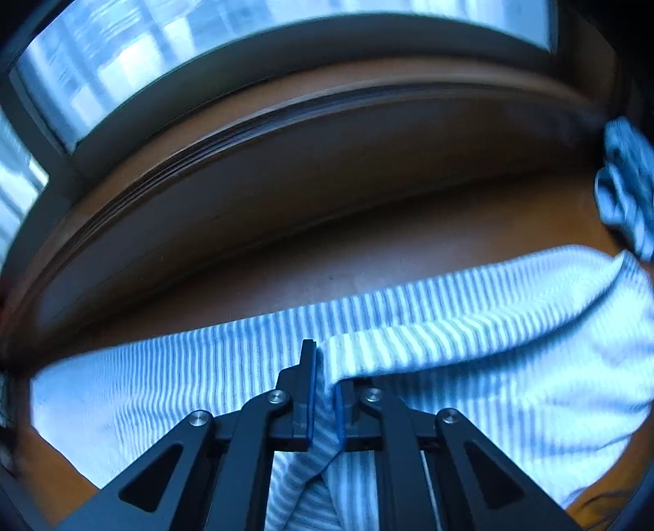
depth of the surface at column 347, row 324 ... 131mm
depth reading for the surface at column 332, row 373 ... 93mm
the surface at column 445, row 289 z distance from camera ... 128mm
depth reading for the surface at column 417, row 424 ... 66mm
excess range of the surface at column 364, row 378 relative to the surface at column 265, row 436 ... 32mm
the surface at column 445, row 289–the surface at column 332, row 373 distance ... 79mm
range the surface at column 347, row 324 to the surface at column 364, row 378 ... 42mm
